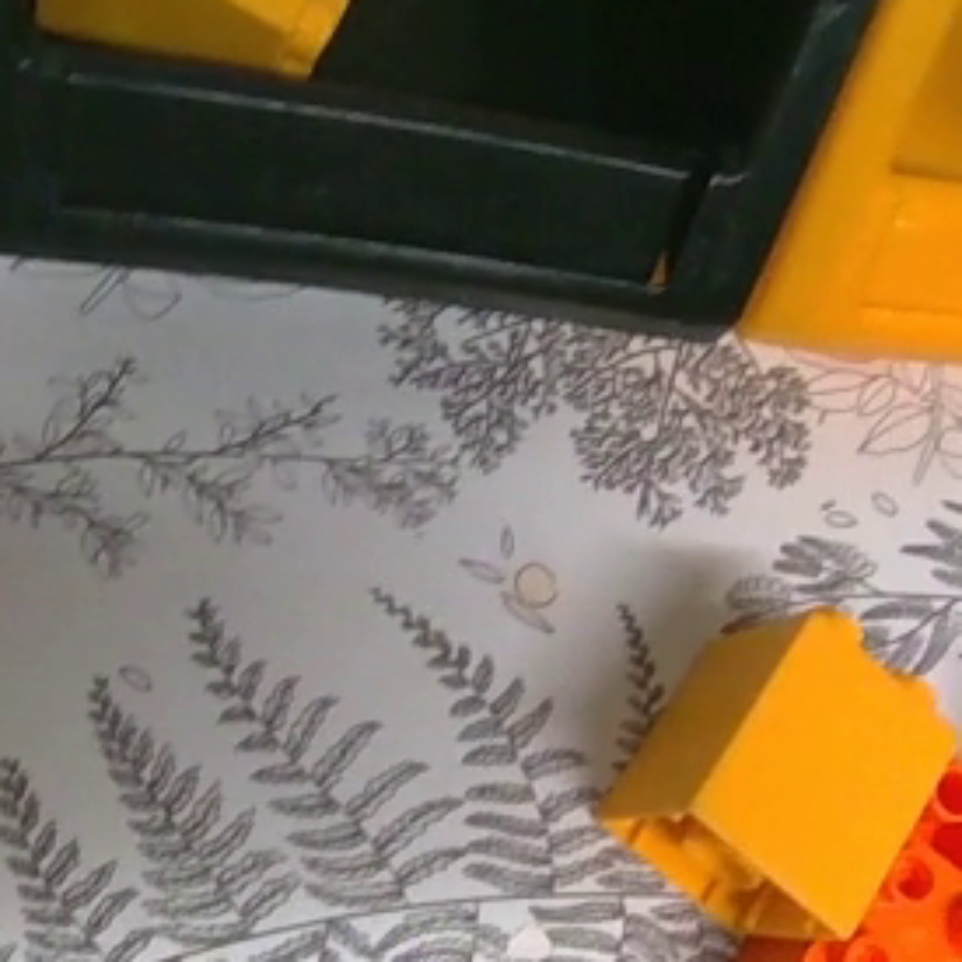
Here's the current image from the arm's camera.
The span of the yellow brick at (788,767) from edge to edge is 42 mm.
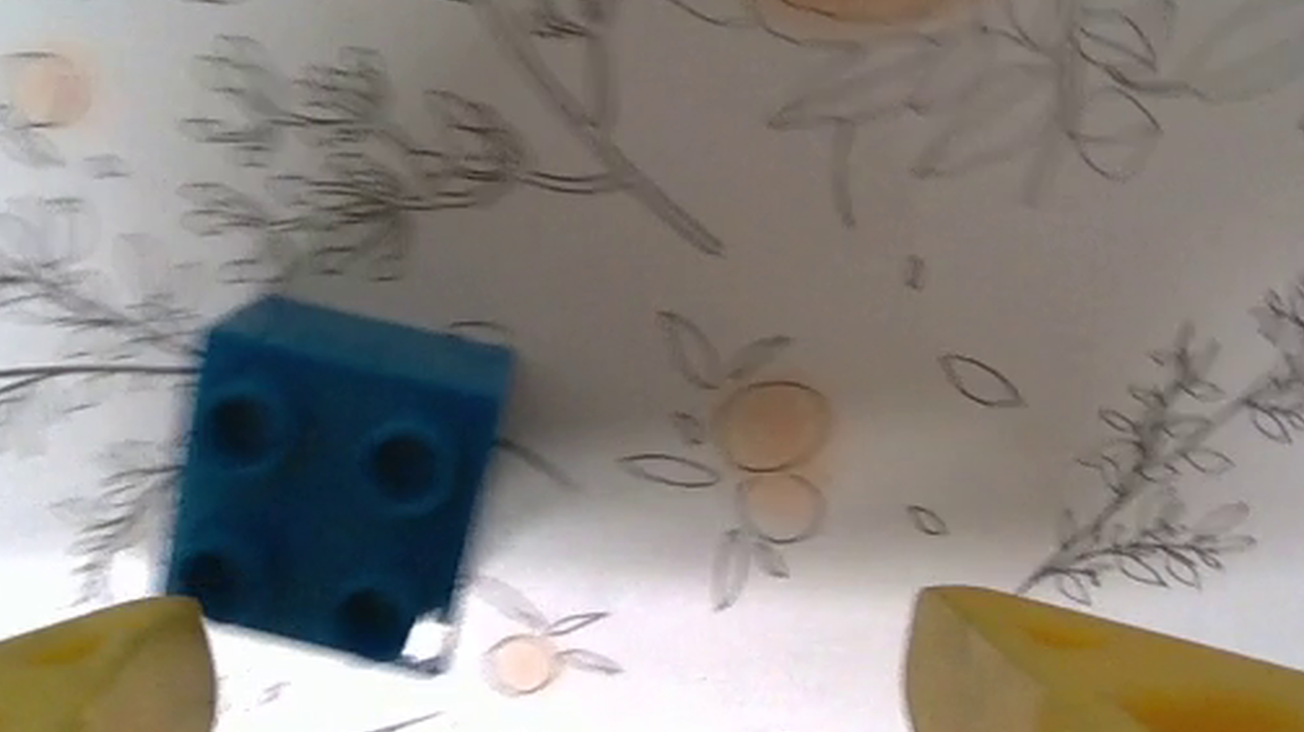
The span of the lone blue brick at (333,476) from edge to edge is 30 mm.
